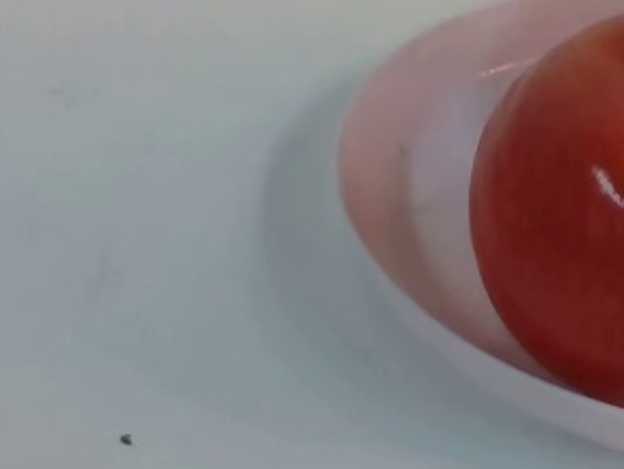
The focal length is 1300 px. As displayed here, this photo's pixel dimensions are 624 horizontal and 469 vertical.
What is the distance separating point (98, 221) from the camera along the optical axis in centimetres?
33.2

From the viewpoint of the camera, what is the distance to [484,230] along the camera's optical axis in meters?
0.26

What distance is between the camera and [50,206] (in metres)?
0.34

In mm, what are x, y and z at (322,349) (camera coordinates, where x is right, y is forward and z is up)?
(2, 297, -26)

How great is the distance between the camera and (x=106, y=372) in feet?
0.95

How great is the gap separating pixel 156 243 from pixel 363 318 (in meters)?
0.06

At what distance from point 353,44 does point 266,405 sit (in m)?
0.15

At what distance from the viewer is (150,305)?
30.8 cm

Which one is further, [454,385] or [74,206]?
[74,206]

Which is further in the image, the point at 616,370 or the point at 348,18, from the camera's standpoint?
the point at 348,18

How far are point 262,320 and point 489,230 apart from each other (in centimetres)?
6.6

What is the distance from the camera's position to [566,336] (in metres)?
0.26

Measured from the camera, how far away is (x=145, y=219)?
0.33 metres

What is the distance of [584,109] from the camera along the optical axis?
25.0 cm

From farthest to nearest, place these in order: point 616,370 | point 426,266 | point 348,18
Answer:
point 348,18 > point 426,266 > point 616,370

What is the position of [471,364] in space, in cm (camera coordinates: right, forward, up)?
(3.5, 28.3, -2.8)

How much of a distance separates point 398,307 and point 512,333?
0.03 metres

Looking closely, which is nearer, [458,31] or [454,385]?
[454,385]

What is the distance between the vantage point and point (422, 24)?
0.41 m

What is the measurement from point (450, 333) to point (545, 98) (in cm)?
5.6

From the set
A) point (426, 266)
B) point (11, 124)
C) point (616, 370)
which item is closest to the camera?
point (616, 370)

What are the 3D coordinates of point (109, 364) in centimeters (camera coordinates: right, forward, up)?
(-4.6, 29.2, -2.9)

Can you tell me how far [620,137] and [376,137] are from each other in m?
0.11
